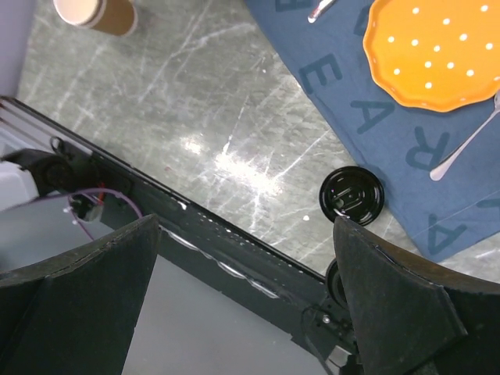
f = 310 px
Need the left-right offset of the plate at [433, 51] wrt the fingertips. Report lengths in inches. right 9.4
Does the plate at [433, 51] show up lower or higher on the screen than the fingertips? higher
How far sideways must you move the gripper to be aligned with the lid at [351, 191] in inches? right 5.7
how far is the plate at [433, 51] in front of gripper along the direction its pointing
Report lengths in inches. 12.5
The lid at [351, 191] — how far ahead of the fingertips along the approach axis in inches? 7.9
